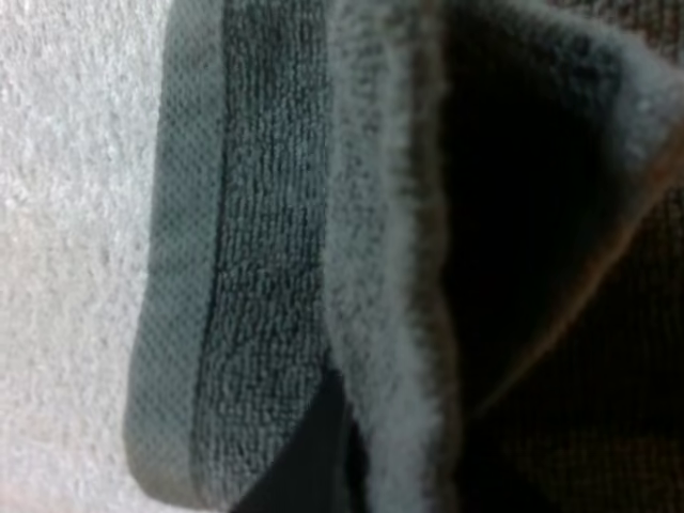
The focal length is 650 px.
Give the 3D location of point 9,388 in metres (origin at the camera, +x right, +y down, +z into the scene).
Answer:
(-0.111, 0.040, 0.215)

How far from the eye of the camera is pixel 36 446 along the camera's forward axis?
20.5 centimetres

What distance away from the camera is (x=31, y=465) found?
21.3 centimetres

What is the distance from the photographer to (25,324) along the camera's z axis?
0.643ft

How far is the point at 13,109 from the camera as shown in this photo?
0.190 m

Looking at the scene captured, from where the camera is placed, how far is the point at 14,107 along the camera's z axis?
0.189 m

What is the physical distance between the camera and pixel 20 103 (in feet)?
0.606

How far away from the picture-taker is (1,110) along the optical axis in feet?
0.648

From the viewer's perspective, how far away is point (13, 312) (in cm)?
20.3

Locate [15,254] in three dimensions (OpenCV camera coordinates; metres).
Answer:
(-0.100, -0.003, 0.196)

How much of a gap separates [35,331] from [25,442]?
46 millimetres

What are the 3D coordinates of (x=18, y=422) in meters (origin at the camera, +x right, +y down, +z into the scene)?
(-0.108, 0.051, 0.214)

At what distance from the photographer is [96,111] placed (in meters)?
0.161
